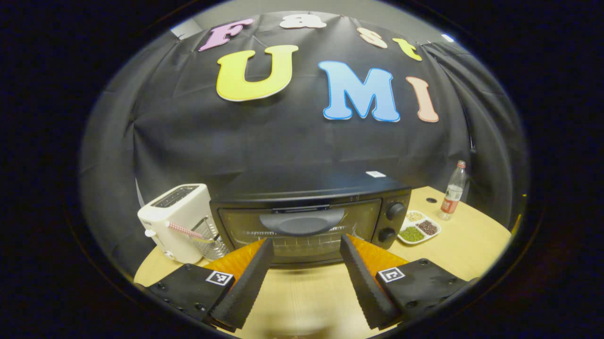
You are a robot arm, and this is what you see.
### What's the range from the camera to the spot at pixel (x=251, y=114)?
19.0 inches

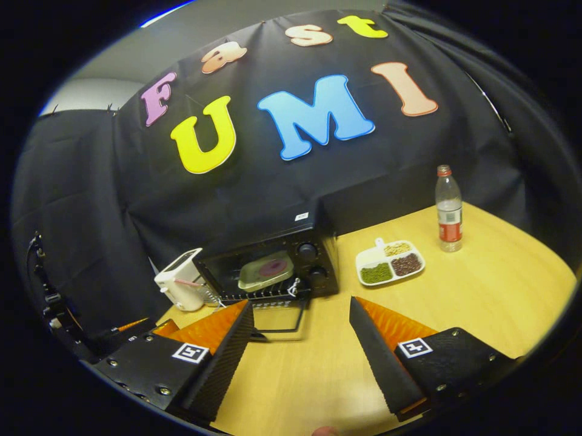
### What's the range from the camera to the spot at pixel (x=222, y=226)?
30.4 inches

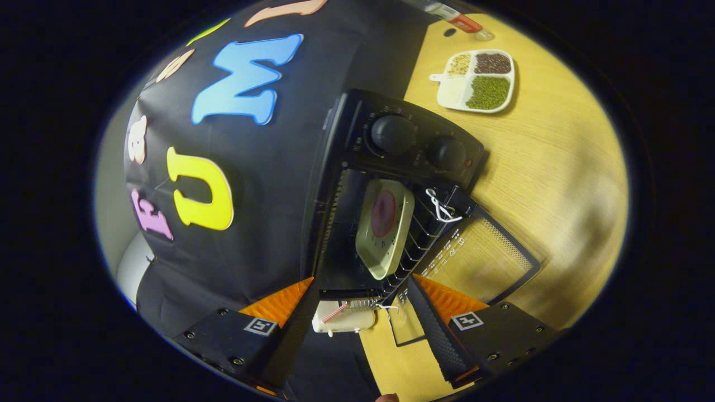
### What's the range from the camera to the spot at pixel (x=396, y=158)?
6.1 inches

